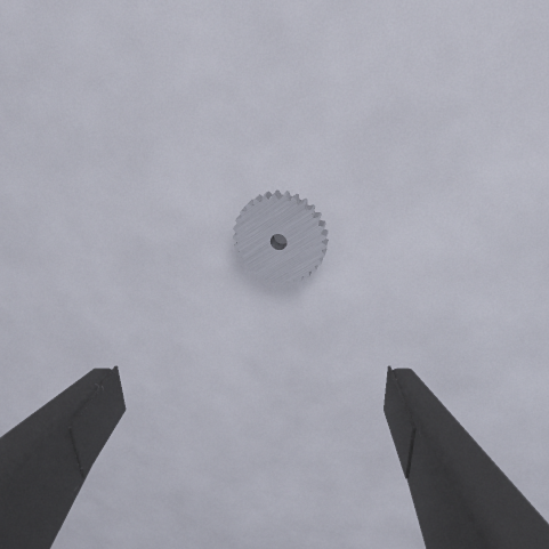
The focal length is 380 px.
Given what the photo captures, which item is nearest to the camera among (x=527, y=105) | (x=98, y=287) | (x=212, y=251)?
(x=527, y=105)

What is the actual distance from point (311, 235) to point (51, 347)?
0.727 ft

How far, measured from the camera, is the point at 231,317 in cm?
23.8

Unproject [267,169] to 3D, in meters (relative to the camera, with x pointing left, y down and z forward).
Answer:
(0.003, -0.052, 0.190)

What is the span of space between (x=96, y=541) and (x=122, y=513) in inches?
3.40

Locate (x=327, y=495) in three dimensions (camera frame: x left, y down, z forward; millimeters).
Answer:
(-42, 176, 299)

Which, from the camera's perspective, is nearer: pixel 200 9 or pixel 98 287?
pixel 200 9

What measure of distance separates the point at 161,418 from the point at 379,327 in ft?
0.622

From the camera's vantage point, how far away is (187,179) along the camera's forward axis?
0.664 ft

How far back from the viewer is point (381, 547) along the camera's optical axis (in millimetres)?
315

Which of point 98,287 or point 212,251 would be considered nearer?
point 212,251

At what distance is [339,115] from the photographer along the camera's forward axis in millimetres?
170

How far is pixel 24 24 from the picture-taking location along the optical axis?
0.610 ft

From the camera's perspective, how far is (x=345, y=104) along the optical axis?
16.8 centimetres

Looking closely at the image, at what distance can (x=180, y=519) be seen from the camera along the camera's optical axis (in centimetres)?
36.7

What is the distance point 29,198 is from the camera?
0.761 ft
